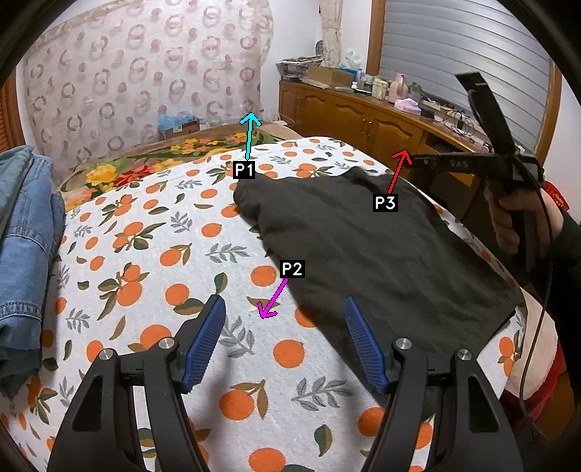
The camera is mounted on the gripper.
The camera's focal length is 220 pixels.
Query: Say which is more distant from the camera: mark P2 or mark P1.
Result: Mark P1.
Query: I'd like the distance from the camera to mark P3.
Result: 1069mm.
